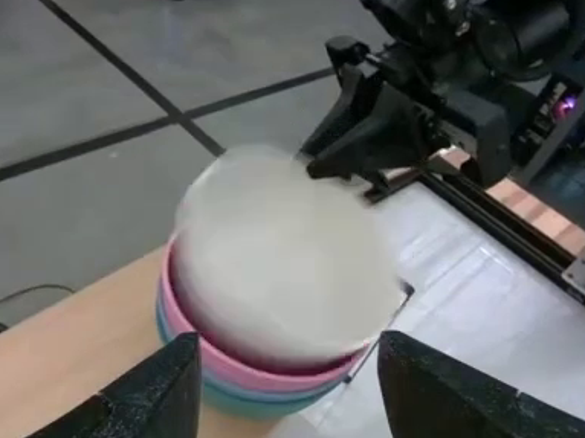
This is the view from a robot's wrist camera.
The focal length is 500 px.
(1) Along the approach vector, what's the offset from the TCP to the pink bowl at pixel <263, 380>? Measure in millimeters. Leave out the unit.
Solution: 156
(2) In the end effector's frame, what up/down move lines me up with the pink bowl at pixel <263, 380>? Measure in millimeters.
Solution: down by 107
